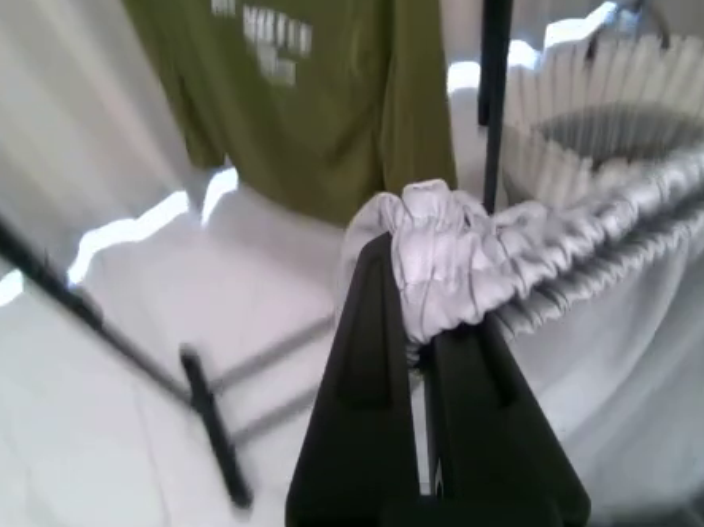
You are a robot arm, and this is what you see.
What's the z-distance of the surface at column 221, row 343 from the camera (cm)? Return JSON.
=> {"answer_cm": 125.3}
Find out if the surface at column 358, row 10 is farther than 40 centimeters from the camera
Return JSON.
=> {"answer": true}
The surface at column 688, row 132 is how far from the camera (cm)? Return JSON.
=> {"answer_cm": 101.3}
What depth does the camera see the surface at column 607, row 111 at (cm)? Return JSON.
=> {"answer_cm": 105.8}
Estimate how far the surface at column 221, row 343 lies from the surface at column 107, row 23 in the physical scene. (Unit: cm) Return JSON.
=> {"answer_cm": 76.0}
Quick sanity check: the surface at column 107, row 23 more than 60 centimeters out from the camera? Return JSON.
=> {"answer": true}
